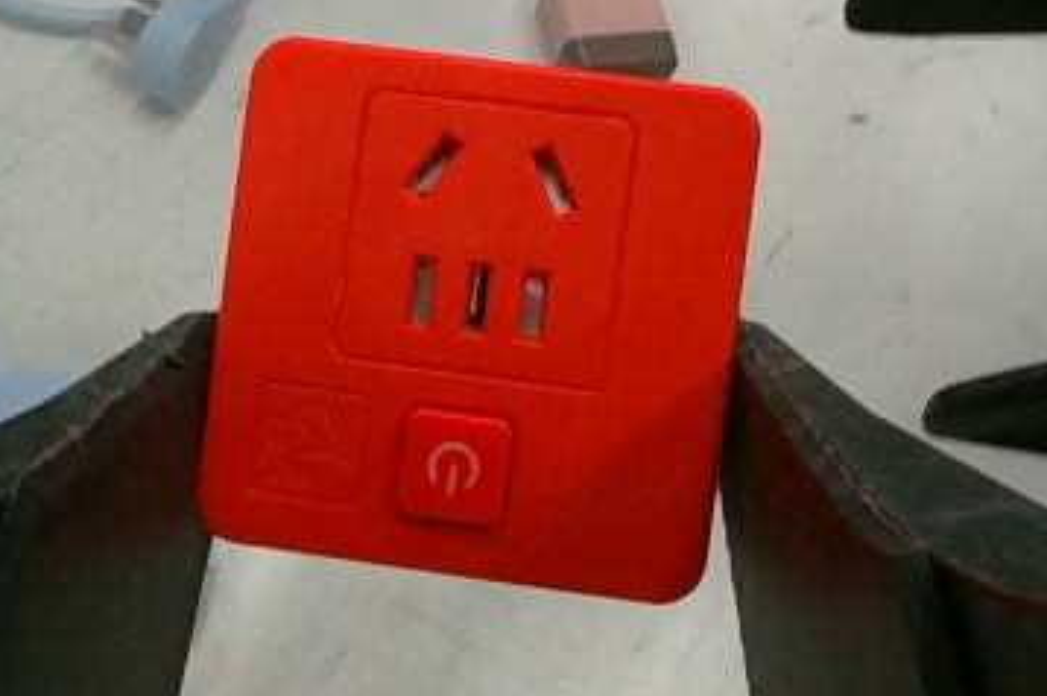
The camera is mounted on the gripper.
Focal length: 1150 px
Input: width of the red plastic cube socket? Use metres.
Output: 0.057
